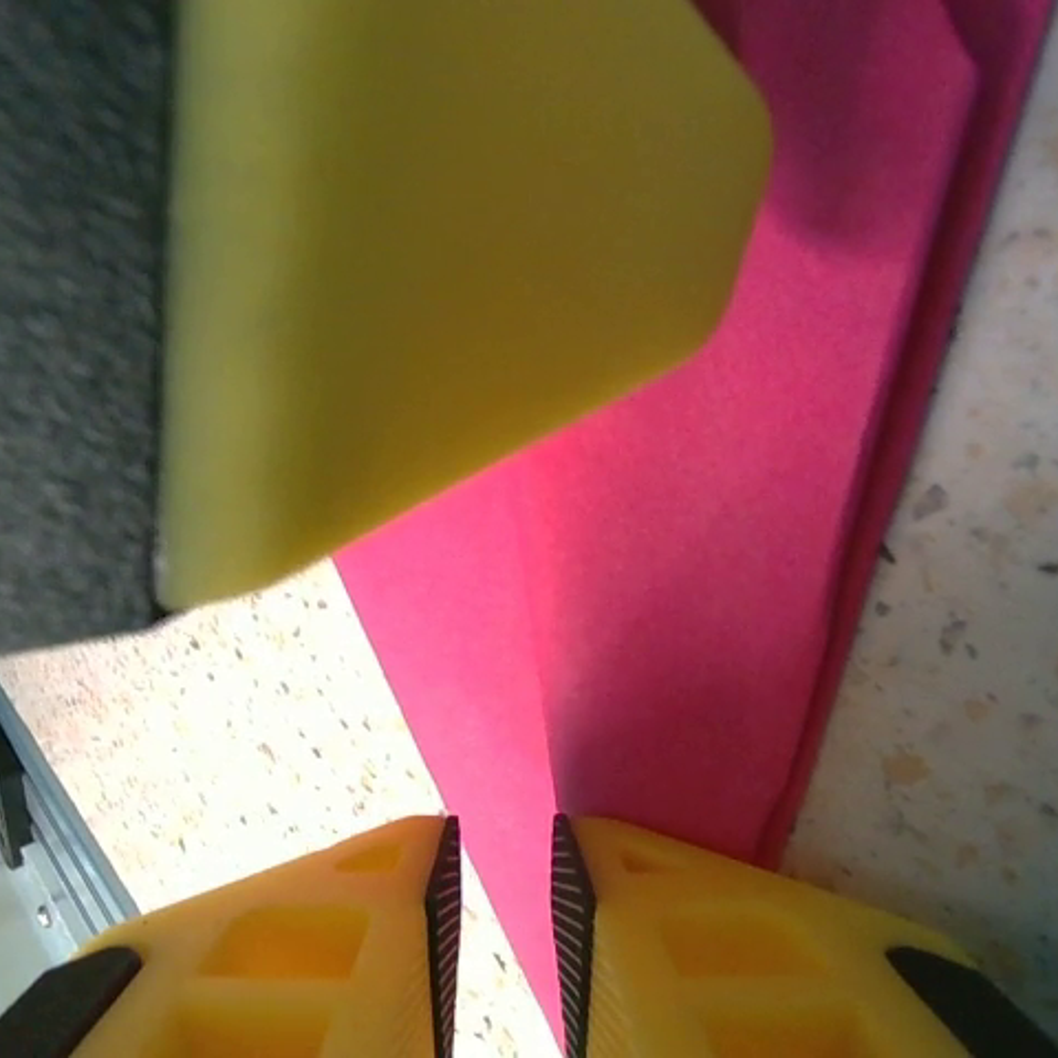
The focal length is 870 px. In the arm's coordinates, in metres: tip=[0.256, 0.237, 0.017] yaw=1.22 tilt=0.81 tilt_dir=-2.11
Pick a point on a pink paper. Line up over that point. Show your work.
Pink paper: pixel (616, 618)
Where the gripper would land: (574, 814)
Error right in the picture ≈ 0.007 m
Error up in the picture ≈ 0.028 m
Picture right, in the arm's axes = (cos(yaw), sin(yaw)) = (cos(1.22), sin(1.22)) = (0.344, 0.939)
Picture up, in the arm's axes = (-sin(yaw), cos(yaw)) = (-0.939, 0.344)
Move = error right × picture right + error up × picture up = 0.007 × (0.344, 0.939) + 0.028 × (-0.939, 0.344) = (-0.024, 0.016) m
Goal = tip + move = (0.256, 0.237) + (-0.024, 0.016) = (0.232, 0.253) m
Distance to move = √((-0.024)² + 0.016²) = 0.029 m
Lined up before the move (within 0.02 m)? 0.029 ≥ 0.02, so no
